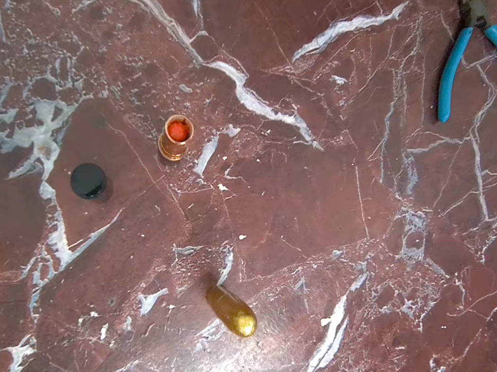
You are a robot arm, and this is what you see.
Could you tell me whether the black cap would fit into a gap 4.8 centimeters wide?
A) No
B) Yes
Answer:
B
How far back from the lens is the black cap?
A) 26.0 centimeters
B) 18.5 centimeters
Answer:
B
